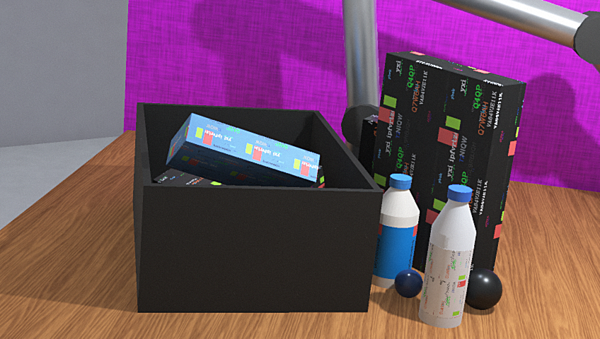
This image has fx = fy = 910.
Based on this photo, what's the distance between the spot at (495, 304) and the box seen at (239, 156) in inches?
15.8 in
Where along the depth axis is the bottle seen at (448, 261), counting from the camera in inches?
45.4 in
I'd like the distance from the camera to the spot at (349, 241). Give it in inches.
45.9 in
Is the box seen at (239, 156) more in the foreground than the spot at (541, 32)? Return a boolean.
True
In this picture, how far from the camera is the ball seen at (483, 289) in inches?
47.8 in
How much distance separates the camera from the spot at (247, 236) in inches?
44.7 in
what is distance of the spot at (495, 304) to the camera
Give it in inches.
48.3 in
